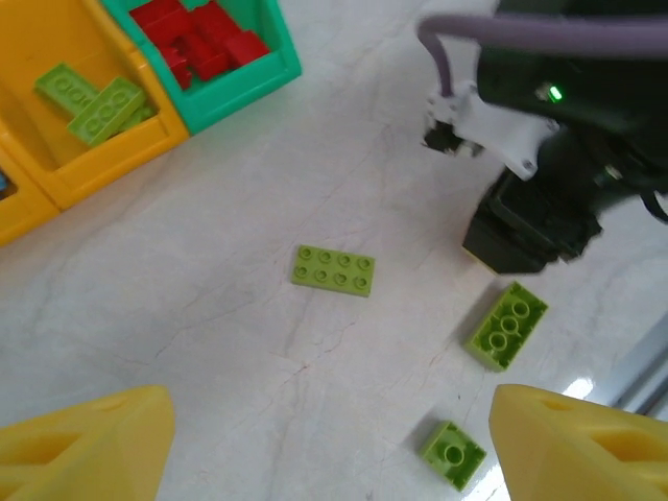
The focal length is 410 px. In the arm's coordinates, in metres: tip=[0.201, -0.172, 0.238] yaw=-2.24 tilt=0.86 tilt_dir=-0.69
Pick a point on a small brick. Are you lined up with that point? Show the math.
Small brick: pixel (453, 453)
Spot straight below the gripper: (324, 421)
Offset right in the picture: about 0.086 m
Offset up in the picture: about -0.021 m
Picture right, in the arm's axes = (cos(yaw), sin(yaw)) = (cos(-2.24), sin(-2.24)) = (-0.620, -0.784)
Picture up, in the arm's axes = (-sin(yaw), cos(yaw)) = (0.784, -0.620)
Move = offset right * picture right + offset up * picture up = 0.086 * (-0.620, -0.784) + (-0.021) * (0.784, -0.620) = (-0.070, -0.054) m
New position = tip + move = (0.201, -0.172) + (-0.070, -0.054) = (0.131, -0.226) m
Distance to move = sqrt((-0.070)^2 + (-0.054)^2) = 0.088 m
Lined up (within 0.02 m)? 0.088 >= 0.02, so no
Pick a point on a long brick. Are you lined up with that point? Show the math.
Long brick: pixel (505, 325)
Spot straight below the gripper: (324, 421)
Offset right in the picture: about 0.138 m
Offset up in the picture: about 0.067 m
Picture right, in the arm's axes = (cos(yaw), sin(yaw)) = (cos(-2.24), sin(-2.24)) = (-0.620, -0.784)
Picture up, in the arm's axes = (-sin(yaw), cos(yaw)) = (0.784, -0.620)
Move = offset right * picture right + offset up * picture up = 0.138 * (-0.620, -0.784) + 0.067 * (0.784, -0.620) = (-0.033, -0.150) m
New position = tip + move = (0.201, -0.172) + (-0.033, -0.150) = (0.168, -0.322) m
Distance to move = sqrt((-0.033)^2 + (-0.150)^2) = 0.154 m
Lined up (within 0.02 m)? 0.154 >= 0.02, so no
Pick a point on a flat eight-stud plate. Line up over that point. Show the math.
Flat eight-stud plate: pixel (333, 271)
Spot straight below the gripper: (324, 421)
Offset right in the picture: about 0.007 m
Offset up in the picture: about 0.112 m
Picture right, in the arm's axes = (cos(yaw), sin(yaw)) = (cos(-2.24), sin(-2.24)) = (-0.620, -0.784)
Picture up, in the arm's axes = (-sin(yaw), cos(yaw)) = (0.784, -0.620)
Move = offset right * picture right + offset up * picture up = 0.007 * (-0.620, -0.784) + 0.112 * (0.784, -0.620) = (0.083, -0.075) m
New position = tip + move = (0.201, -0.172) + (0.083, -0.075) = (0.284, -0.247) m
Distance to move = sqrt(0.083^2 + (-0.075)^2) = 0.112 m
Lined up before the move (within 0.02 m)? 0.112 >= 0.02, so no
